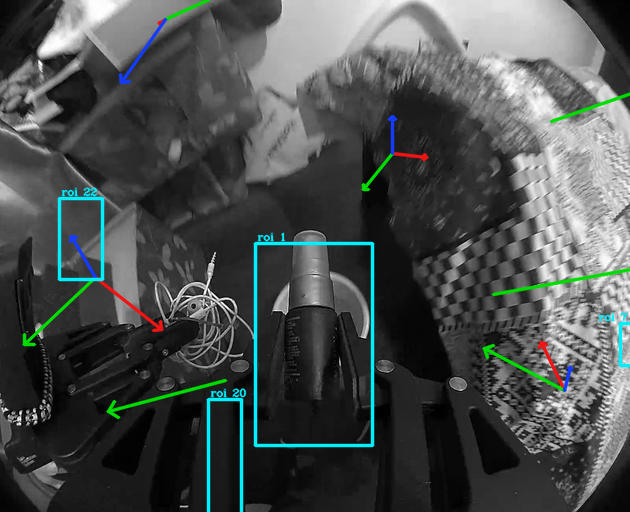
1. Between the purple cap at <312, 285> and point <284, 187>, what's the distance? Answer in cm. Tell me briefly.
Roughly 73.3 cm in a straight line.
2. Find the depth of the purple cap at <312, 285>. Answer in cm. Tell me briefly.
Approximately 11.6 cm.
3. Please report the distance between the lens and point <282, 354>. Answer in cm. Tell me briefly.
Looks like 9.6 cm.
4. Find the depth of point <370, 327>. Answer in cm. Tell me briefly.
60.3 cm.
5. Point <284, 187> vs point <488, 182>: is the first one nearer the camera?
No.
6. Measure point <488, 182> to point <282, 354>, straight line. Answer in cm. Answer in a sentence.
It comes to 23.2 cm.
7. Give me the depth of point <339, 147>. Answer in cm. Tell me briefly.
Close to 81.9 cm.
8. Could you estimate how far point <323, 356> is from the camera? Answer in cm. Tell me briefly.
9.9 cm or so.
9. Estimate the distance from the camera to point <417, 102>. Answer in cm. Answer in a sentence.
That's 21.9 cm.
